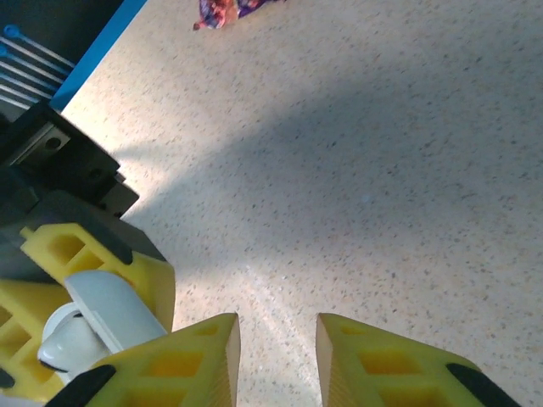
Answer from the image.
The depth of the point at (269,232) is 0.345 metres.
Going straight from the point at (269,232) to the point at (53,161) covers 0.228 metres.
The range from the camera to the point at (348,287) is 0.301 metres.
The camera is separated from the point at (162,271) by 0.138 metres.
